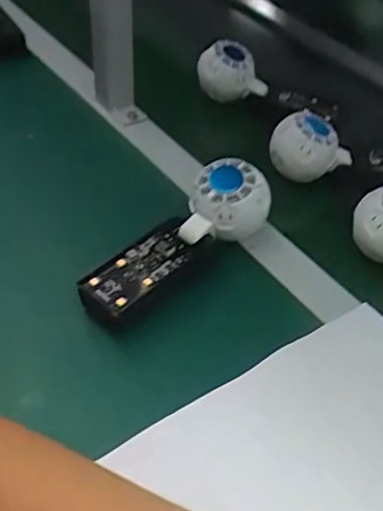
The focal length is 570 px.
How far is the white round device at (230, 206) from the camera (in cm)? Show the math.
Edges: (188, 202), (271, 202)
Real size ≈ 6.5 cm
Size in the image = 271 − 188 = 83 px
Distance = focal length × real size ÷ size in the image = 570 × 6.5 ÷ 83 = 44.6 cm
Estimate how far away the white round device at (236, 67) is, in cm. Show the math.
Edges: (200, 85), (267, 86)
Real size ≈ 7.7 cm
Size in the image = √((267 − 200)² + (86 − 85)²) = 67 px
Distance = focal length × real size ÷ size in the image = 570 × 7.7 ÷ 67 = 65.5 cm
